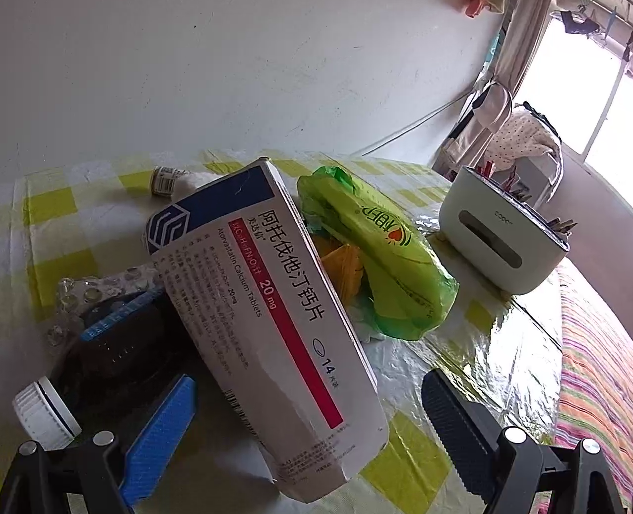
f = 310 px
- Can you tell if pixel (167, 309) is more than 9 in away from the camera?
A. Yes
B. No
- B
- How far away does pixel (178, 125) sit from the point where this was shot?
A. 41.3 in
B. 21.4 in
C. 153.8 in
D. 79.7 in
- B
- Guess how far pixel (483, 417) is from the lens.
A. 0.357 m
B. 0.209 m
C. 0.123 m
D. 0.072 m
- D
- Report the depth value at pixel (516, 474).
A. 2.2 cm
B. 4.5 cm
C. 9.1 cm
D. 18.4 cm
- B
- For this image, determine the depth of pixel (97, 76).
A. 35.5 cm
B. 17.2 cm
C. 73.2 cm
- A
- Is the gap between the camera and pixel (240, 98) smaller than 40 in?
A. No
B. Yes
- B
